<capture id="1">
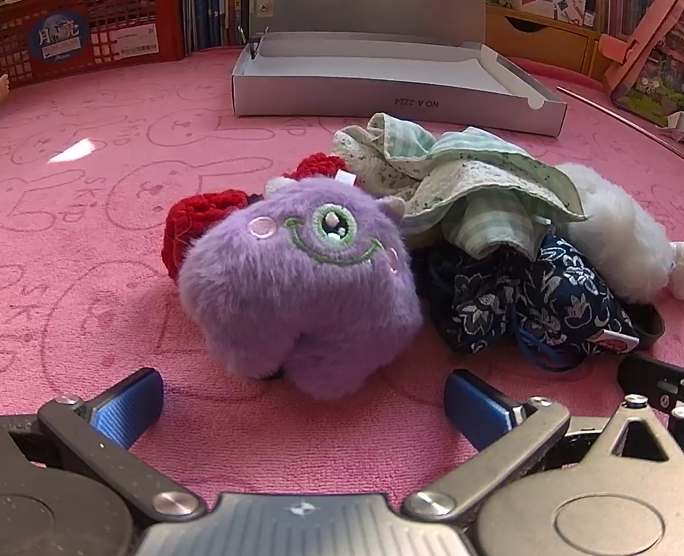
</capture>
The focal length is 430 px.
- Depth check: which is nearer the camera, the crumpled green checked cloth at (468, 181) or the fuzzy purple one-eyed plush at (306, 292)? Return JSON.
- {"value": "fuzzy purple one-eyed plush"}
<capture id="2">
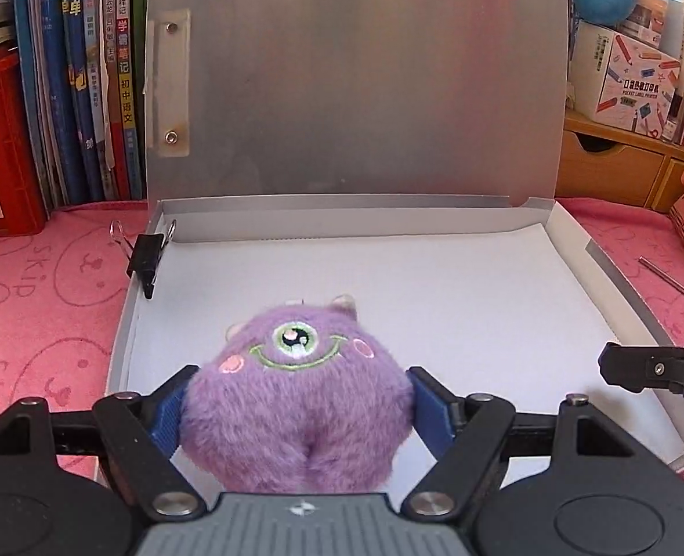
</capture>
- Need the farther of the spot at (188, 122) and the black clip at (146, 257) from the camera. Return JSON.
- {"value": "spot at (188, 122)"}
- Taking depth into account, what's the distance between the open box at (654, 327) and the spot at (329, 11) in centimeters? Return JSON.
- {"value_cm": 29.2}
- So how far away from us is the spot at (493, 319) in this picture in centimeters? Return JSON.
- {"value_cm": 25.0}
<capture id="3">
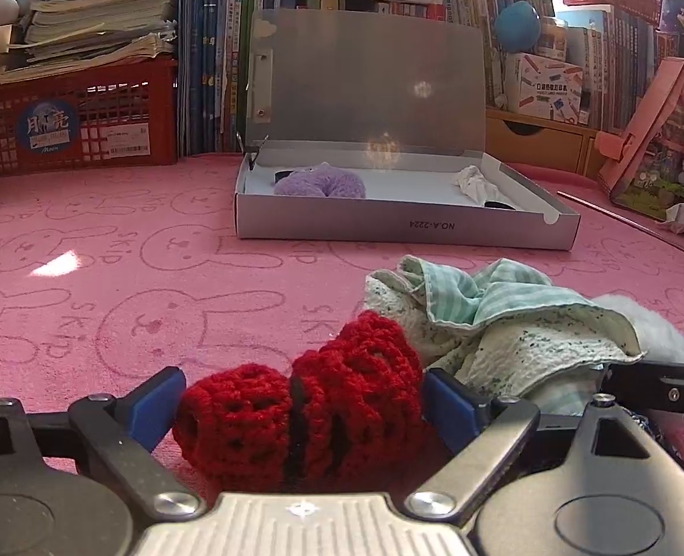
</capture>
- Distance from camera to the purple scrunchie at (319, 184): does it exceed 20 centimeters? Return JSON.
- {"value": true}
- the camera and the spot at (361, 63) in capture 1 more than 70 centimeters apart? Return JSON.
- {"value": false}
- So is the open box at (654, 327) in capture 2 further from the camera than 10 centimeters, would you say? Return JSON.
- {"value": true}
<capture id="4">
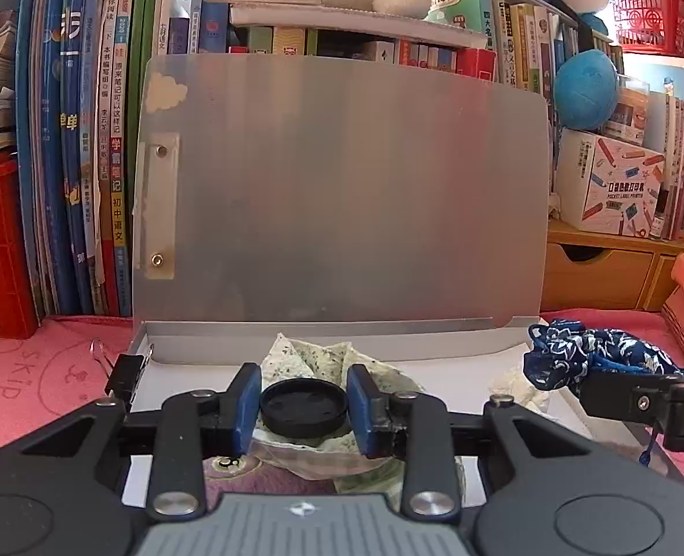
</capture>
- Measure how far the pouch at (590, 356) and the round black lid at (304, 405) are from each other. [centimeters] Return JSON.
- {"value_cm": 11.9}
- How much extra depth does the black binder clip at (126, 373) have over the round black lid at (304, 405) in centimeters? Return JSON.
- {"value_cm": 6.0}
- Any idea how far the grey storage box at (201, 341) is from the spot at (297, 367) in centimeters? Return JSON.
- {"value_cm": 11.4}
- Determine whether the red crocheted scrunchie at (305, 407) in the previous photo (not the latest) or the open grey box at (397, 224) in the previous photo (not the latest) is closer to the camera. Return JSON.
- {"value": "red crocheted scrunchie"}
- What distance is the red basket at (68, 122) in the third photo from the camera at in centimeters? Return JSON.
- {"value_cm": 46.8}
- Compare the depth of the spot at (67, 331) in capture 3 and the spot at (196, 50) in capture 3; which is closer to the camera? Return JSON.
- {"value": "spot at (67, 331) in capture 3"}
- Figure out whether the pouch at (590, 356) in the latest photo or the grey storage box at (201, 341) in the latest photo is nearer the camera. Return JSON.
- {"value": "pouch"}
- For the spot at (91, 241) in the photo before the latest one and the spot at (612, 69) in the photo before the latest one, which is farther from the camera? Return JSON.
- {"value": "spot at (612, 69) in the photo before the latest one"}
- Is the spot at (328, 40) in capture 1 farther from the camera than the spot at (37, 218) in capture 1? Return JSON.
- {"value": true}
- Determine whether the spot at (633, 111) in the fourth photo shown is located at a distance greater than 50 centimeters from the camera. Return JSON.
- {"value": false}
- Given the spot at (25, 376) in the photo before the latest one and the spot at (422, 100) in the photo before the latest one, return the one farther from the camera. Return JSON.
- {"value": "spot at (422, 100) in the photo before the latest one"}
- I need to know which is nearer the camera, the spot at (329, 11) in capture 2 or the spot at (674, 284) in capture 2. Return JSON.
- {"value": "spot at (329, 11) in capture 2"}
